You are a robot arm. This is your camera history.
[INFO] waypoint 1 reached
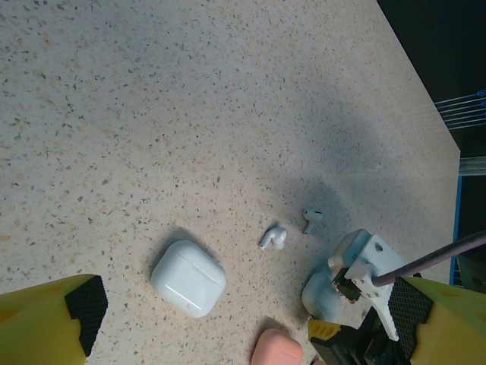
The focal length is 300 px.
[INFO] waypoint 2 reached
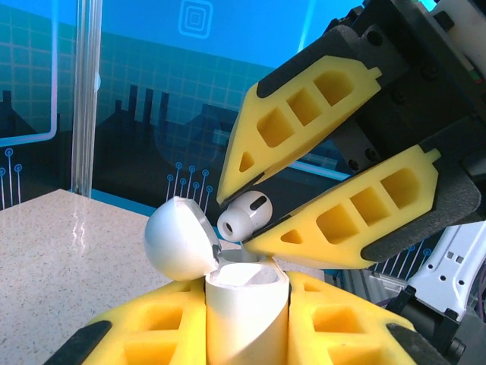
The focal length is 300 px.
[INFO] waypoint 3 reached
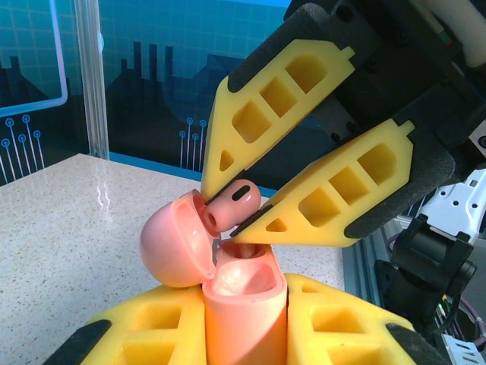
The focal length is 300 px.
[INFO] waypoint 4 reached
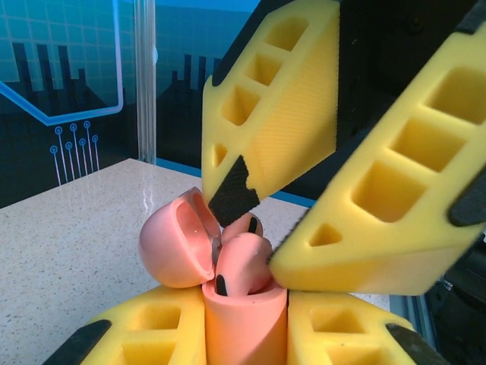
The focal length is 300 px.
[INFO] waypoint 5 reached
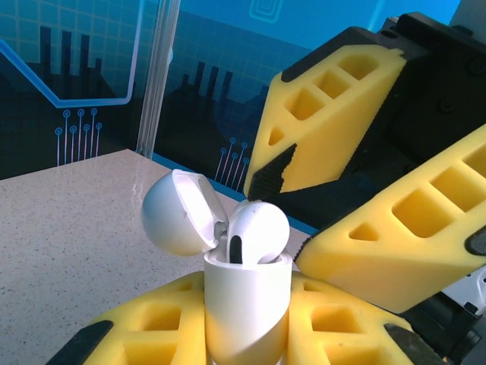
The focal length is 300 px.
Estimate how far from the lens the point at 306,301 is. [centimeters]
7.0
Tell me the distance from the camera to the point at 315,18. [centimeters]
65.9
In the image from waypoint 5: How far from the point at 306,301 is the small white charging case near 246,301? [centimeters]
1.7
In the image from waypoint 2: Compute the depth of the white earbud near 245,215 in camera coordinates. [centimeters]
9.9
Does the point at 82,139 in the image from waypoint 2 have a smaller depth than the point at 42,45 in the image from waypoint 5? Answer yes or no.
no
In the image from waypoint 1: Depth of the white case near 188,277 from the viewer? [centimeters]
21.7
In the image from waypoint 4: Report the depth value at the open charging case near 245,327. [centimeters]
6.4
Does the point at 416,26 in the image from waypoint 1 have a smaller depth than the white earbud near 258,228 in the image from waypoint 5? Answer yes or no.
no
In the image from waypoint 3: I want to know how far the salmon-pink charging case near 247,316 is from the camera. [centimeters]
6.4
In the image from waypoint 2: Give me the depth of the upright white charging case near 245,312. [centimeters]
6.5
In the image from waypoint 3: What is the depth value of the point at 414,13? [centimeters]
9.0
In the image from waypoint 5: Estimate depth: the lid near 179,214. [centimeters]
6.3
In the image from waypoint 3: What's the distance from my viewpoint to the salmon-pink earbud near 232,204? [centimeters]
9.8
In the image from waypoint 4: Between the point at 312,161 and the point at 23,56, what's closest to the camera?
point at 312,161
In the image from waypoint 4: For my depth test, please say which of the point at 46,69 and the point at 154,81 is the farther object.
point at 154,81
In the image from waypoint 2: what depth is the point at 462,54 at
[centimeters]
10.7
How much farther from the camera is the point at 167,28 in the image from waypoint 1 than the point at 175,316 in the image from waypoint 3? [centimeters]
16.5
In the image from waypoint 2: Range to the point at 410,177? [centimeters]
9.2
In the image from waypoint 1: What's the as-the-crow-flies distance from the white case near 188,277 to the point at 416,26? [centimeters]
56.0
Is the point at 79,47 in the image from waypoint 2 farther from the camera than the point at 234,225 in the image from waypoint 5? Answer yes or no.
yes
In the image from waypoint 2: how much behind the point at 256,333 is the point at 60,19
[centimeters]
57.7
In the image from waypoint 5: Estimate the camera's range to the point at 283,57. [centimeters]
70.9
